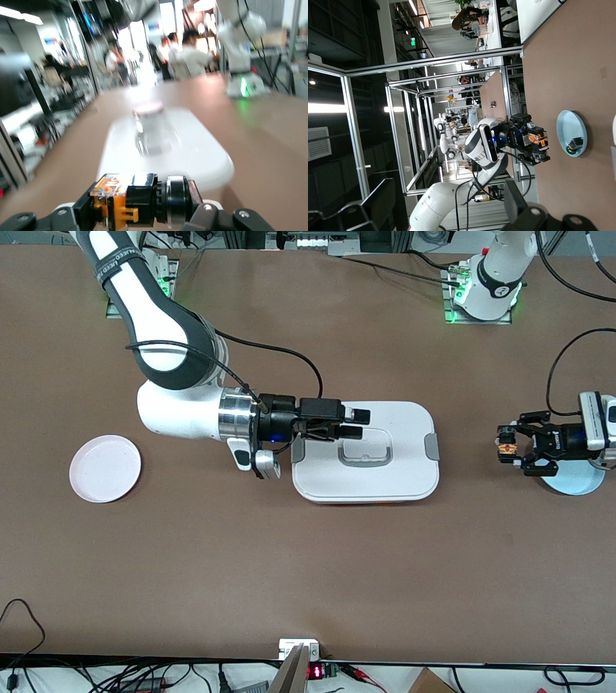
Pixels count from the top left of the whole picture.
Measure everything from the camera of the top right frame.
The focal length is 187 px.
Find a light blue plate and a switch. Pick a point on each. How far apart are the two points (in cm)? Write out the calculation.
Light blue plate: pixel (572, 126), depth ≈ 73.8 cm
Switch: pixel (540, 140), depth ≈ 48.3 cm
Gap across the image ≈ 23.7 cm
Depth gap = 73.8 − 48.3 = 25.5 cm
Total distance = √(gap across the image² + depth gap²) = √(23.7² + 25.5²) = 34.8 cm
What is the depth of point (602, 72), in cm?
55.3
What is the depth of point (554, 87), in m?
0.852
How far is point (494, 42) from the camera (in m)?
2.112
